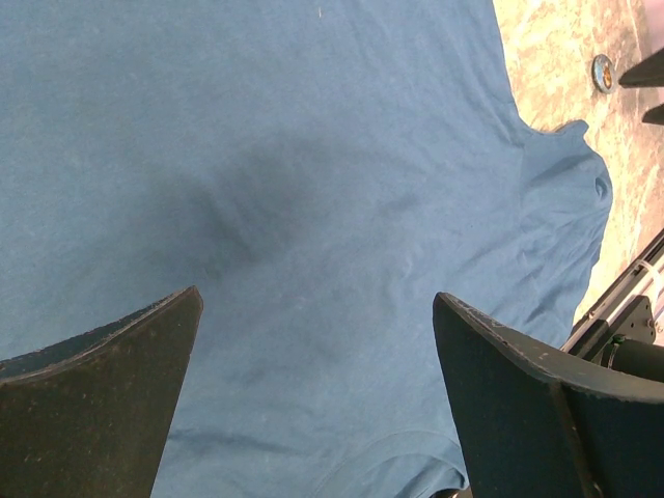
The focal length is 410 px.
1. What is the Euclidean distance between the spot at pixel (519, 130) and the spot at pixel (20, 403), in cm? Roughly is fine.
40cm
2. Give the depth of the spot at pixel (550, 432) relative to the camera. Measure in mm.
70mm
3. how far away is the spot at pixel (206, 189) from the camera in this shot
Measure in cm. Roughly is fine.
23cm
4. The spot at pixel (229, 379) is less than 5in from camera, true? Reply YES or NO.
NO
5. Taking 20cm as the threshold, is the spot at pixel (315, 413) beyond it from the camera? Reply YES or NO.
YES
